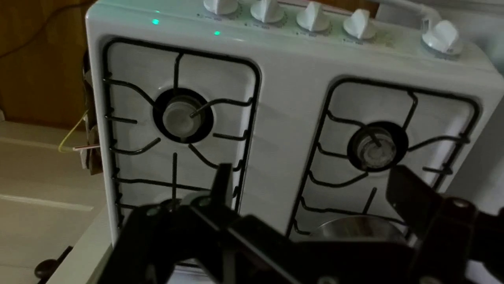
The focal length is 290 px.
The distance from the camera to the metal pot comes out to 51.3 cm.
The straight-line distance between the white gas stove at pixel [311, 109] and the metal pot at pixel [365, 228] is 24.2 cm.
